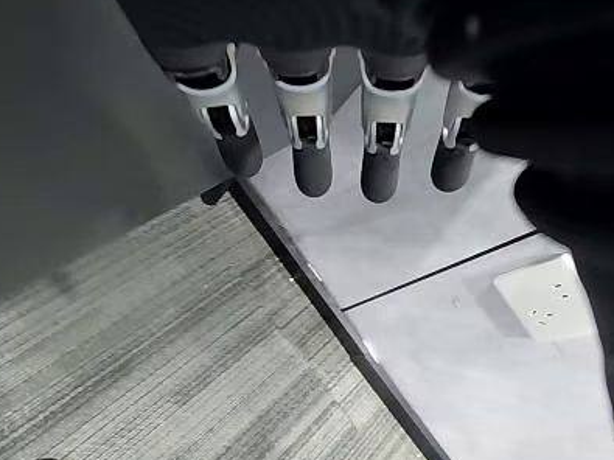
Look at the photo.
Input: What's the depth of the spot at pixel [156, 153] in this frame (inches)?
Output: Depth: 10.2 in.
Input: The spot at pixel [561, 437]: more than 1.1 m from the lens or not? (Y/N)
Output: N
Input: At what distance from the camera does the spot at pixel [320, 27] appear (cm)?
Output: Approximately 8.4 cm.
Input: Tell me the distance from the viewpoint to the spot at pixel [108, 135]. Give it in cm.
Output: 21.9 cm.
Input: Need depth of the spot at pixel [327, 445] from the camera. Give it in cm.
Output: It's roughly 71.6 cm from the lens.
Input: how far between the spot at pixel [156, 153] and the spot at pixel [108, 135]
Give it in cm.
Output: It comes to 4.0 cm.
